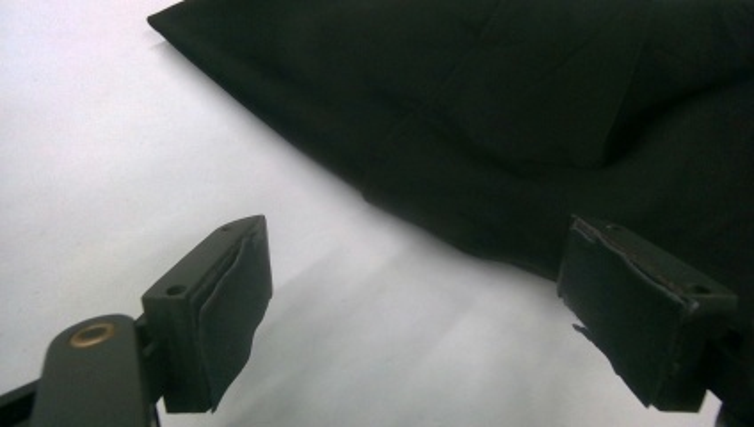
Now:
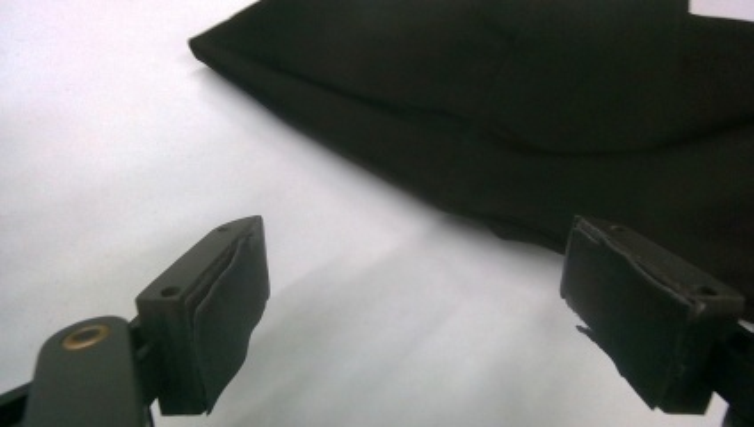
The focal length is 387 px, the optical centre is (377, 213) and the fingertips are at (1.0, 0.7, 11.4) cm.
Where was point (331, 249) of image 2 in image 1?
[320, 249]
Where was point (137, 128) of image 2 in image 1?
[110, 120]
